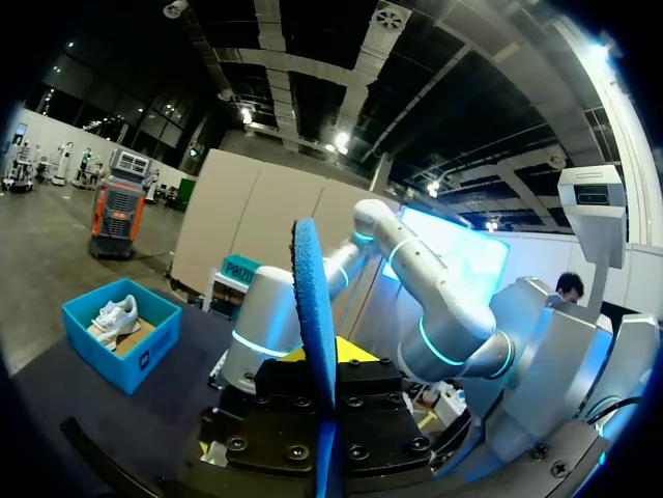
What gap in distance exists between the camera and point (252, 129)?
6.638 meters

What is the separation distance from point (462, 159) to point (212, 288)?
19.357 feet

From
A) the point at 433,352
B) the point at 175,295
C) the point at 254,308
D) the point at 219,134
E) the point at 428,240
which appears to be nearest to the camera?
the point at 254,308

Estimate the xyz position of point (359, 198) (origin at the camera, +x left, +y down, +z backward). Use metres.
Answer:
(-0.305, -0.560, -2.156)

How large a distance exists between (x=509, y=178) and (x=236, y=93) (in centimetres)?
807.6

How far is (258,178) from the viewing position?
2.249 meters

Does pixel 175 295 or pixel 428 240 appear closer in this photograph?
pixel 428 240

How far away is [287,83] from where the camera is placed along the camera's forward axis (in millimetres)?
3947

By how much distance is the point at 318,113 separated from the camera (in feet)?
17.272

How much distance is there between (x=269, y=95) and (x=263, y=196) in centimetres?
476.4

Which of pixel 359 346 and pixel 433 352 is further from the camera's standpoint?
pixel 359 346

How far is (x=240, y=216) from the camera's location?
228.0 cm

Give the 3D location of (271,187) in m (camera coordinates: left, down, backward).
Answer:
(0.629, -0.725, -2.248)

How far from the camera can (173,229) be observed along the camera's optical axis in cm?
449.5

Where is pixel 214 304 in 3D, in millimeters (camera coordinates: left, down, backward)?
(1008, 442, -1702)

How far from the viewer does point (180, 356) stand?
56.9cm

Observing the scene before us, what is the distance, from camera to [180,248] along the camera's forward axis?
231.4 centimetres

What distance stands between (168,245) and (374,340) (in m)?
4.108

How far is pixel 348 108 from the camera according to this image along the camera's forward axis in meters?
4.329

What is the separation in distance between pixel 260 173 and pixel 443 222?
6.390 feet

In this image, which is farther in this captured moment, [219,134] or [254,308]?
[219,134]

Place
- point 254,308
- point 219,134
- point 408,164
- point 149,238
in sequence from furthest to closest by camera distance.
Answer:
point 219,134 > point 408,164 > point 149,238 > point 254,308

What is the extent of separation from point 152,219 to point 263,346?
251.11 inches
